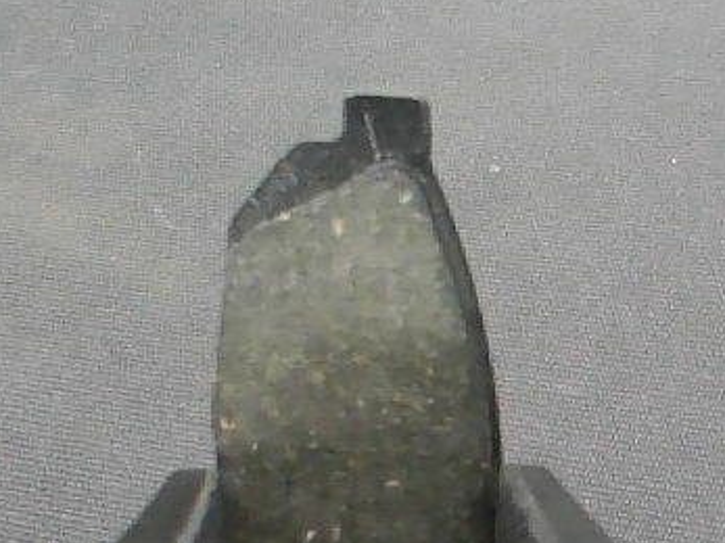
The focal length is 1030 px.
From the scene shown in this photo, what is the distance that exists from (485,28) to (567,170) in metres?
0.095

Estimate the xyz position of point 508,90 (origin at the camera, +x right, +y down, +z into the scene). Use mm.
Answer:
(64, -79, 449)

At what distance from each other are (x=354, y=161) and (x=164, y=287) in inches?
11.53

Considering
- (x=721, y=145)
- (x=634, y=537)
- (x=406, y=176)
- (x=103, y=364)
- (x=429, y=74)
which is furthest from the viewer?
(x=429, y=74)

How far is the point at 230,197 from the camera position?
0.443 meters

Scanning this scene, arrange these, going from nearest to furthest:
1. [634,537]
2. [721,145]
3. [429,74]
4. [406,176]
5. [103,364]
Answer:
1. [406,176]
2. [634,537]
3. [103,364]
4. [721,145]
5. [429,74]

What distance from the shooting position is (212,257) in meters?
0.405

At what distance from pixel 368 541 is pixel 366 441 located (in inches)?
0.48

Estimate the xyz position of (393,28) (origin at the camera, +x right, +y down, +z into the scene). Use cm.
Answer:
(1.5, -11.5, 48.7)

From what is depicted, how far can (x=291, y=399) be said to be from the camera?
0.118m

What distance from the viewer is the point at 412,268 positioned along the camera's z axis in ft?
0.381

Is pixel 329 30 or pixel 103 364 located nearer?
pixel 103 364

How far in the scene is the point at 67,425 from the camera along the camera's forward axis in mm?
356

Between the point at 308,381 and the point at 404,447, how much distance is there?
0.044ft

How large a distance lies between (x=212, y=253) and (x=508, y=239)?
11.7 cm

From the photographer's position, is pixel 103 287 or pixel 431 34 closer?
pixel 103 287

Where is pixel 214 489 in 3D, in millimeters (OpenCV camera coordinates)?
(-16, 23, 109)

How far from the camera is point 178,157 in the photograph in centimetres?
43.9

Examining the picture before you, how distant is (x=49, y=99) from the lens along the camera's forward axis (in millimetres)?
472

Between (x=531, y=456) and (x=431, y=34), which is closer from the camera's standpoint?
(x=531, y=456)

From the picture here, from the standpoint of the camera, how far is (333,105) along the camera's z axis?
464 mm

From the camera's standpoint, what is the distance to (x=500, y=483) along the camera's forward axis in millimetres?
115

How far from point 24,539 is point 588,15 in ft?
1.063
